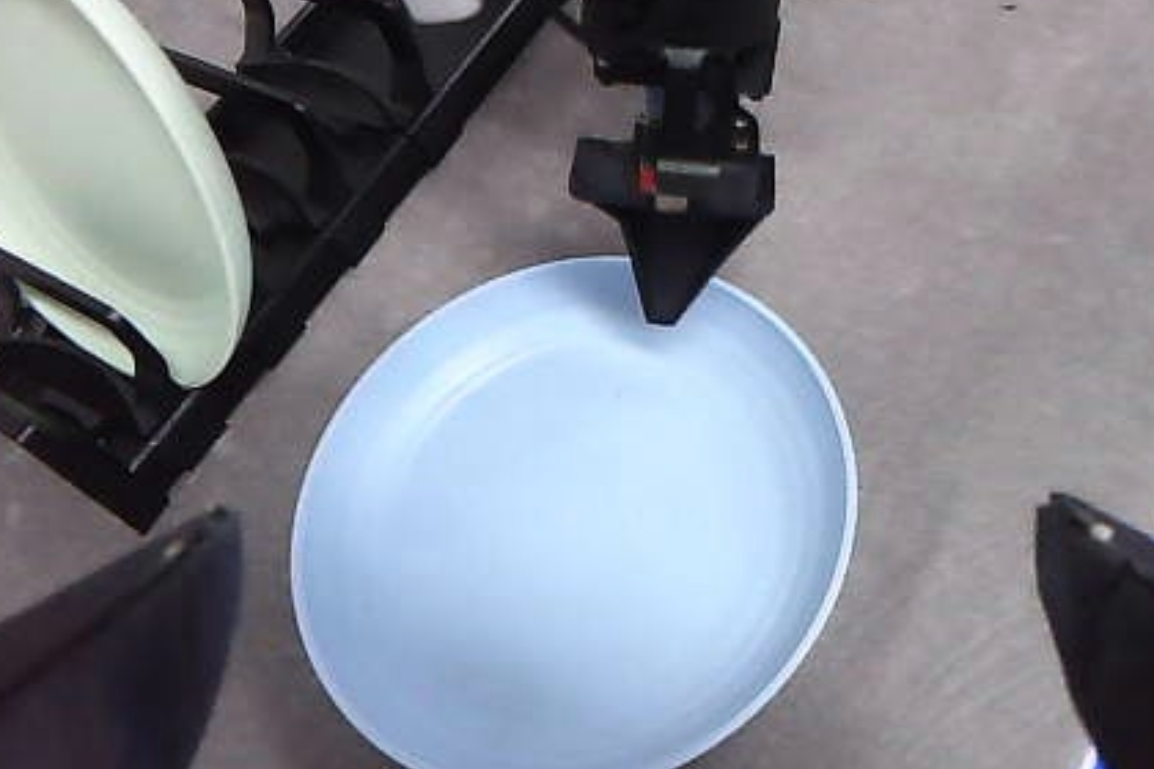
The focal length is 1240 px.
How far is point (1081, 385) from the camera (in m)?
0.44
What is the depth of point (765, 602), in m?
0.41
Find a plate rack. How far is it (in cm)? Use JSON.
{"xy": [344, 155], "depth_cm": 55.4}
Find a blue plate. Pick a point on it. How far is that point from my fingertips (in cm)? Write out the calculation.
Where the fingertips would meet: pixel (641, 542), depth: about 13.3 cm
Blue plate: pixel (567, 539), depth: about 44.6 cm
Forward = object depth - fingertip depth = 44.6 - 13.3 = 31.3 cm
Right of the fingertips: about -2.7 cm
Down from the fingertips: about 6.2 cm
Distance = sqrt(forward^2 + right^2 + down^2) = sqrt(31.3^2 + (-2.7)^2 + 6.2^2) = 32.0 cm
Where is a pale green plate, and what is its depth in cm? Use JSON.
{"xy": [45, 127], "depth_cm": 49.0}
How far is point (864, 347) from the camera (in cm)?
46.5
